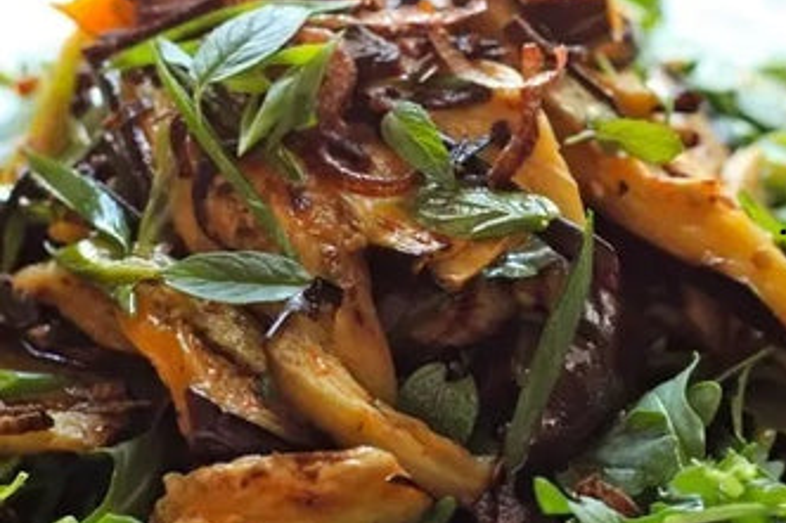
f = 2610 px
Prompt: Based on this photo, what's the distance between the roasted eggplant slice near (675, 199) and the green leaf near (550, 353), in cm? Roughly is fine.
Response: about 5 cm

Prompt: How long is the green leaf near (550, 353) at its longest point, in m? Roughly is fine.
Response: about 0.04 m

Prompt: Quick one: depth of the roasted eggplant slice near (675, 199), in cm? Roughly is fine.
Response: about 44 cm

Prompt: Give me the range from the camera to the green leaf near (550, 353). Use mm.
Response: about 404 mm

